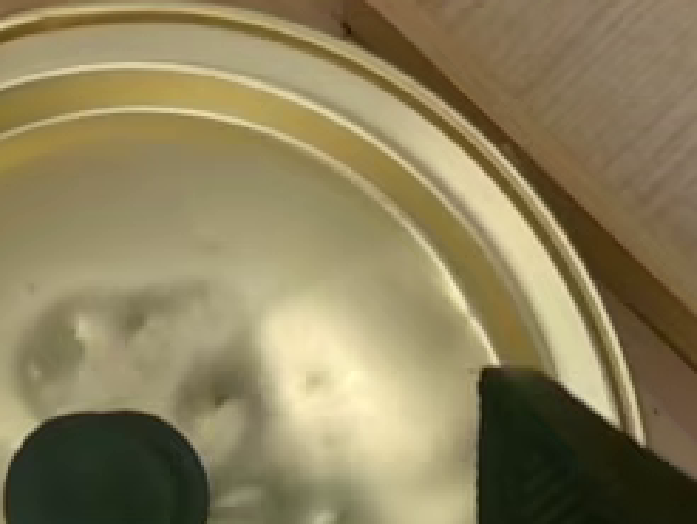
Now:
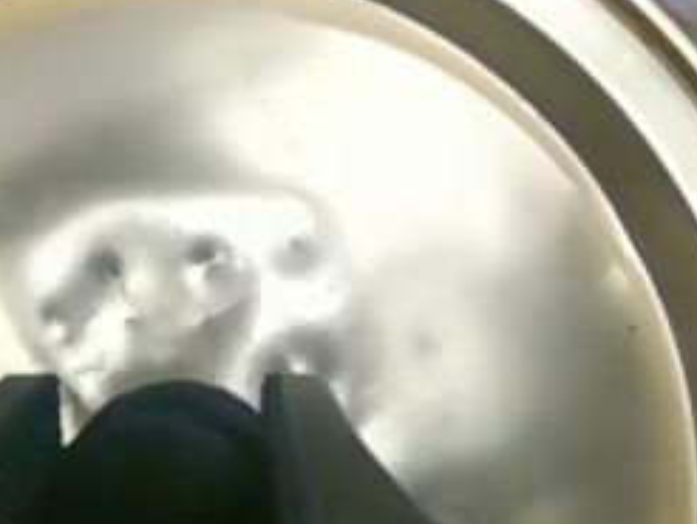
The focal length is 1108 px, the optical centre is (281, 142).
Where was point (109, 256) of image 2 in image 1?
moved
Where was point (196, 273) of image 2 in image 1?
moved
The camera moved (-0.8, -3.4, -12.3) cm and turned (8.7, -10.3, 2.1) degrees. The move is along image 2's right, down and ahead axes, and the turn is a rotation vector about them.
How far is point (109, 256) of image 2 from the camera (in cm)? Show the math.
In image 1: it moved, so can't triangulate
Depth by eye ≈ 15.5 cm
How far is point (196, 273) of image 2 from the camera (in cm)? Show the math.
In image 1: it moved, so can't triangulate
Depth by eye ≈ 15.5 cm
